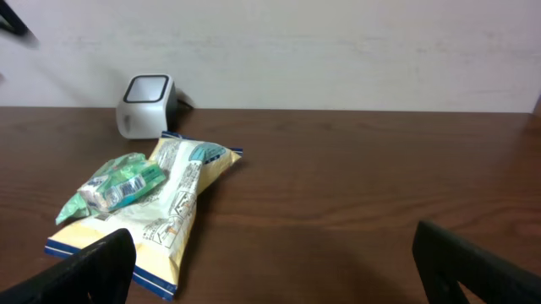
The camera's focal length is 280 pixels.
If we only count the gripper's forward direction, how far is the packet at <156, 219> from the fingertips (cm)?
14.5cm.
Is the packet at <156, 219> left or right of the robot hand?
Left.
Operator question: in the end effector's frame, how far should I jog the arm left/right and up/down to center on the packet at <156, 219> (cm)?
Left by 11.1cm, then down by 10.2cm.
